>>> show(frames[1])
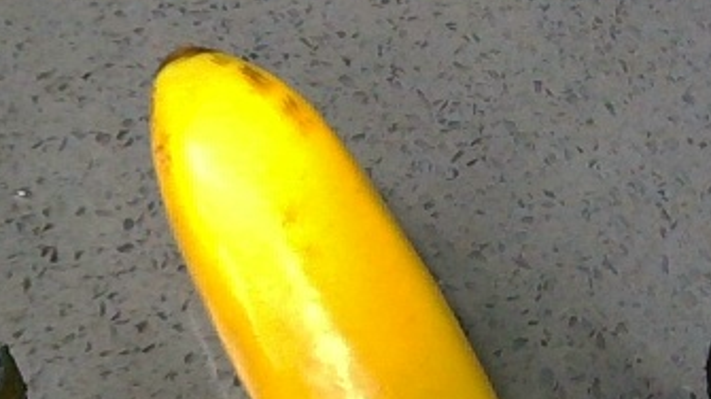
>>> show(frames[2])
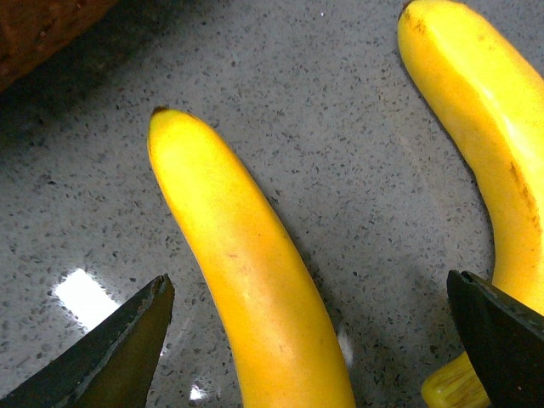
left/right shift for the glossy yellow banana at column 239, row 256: Left: 0.019 meters
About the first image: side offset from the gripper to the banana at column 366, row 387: Right: 0.006 meters
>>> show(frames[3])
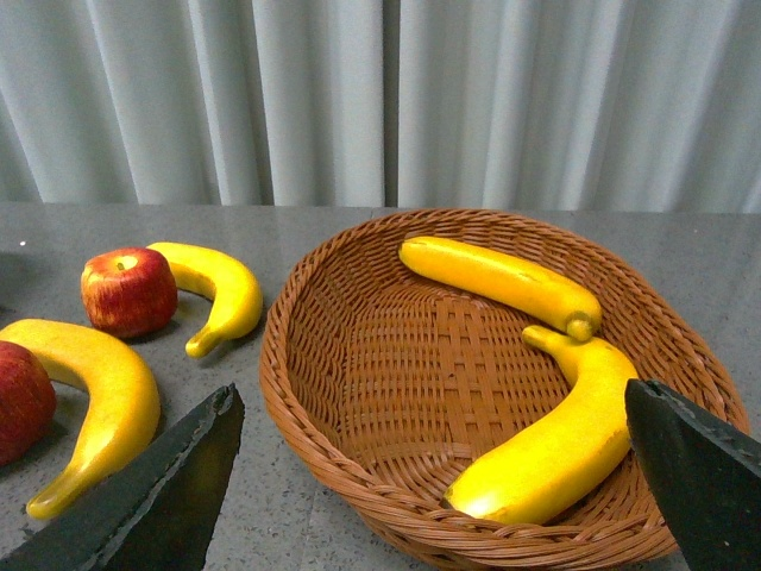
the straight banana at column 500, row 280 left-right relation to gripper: Right
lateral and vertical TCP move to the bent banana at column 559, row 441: Right: 0.078 meters, down: 0.108 meters
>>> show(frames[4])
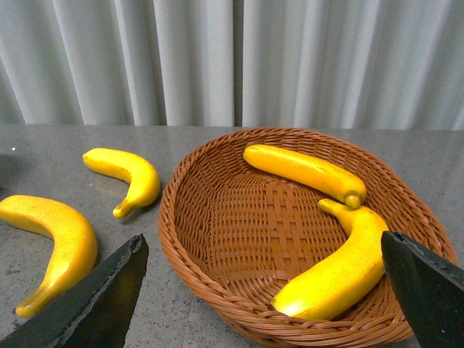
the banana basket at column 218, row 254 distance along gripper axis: 0.139 meters
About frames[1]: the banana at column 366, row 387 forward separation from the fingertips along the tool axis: 0.016 meters
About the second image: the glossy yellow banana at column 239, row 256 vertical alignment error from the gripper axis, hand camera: Up: 0.002 meters
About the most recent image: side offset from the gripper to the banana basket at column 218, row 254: Left: 0.022 meters
